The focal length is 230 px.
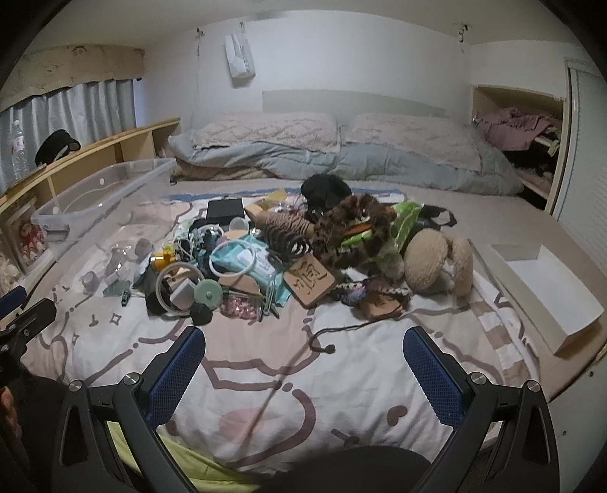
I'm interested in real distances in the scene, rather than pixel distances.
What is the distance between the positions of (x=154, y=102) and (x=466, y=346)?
73.81 inches

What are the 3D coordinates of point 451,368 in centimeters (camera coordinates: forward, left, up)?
(6.9, -5.5, -4.1)

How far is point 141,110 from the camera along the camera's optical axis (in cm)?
104.6

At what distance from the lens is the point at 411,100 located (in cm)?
108.3

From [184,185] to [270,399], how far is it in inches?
38.95

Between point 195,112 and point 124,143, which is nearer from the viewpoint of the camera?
point 124,143

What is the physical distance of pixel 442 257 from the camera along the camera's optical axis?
1.045ft

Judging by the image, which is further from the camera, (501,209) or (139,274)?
(501,209)

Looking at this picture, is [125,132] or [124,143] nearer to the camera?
[125,132]

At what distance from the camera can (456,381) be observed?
0.062 m

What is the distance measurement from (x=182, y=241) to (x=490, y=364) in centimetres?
59.6

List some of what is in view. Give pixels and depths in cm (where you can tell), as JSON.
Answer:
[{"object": "white open box", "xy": [546, 300]}, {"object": "beige plush", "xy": [436, 262], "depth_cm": 32.2}, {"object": "closet nook", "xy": [520, 144]}, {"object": "wooden plaque", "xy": [309, 280], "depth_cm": 37.1}, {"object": "black cord", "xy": [342, 330]}]

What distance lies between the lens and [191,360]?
0.297 ft

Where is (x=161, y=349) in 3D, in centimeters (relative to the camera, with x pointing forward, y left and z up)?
(27.3, 20.8, -12.8)

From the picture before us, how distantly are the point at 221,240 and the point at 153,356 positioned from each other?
0.774 ft

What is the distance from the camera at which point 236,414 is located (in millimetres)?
207

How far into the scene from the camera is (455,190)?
2.722ft

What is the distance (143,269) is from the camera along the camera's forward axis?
38.9 cm
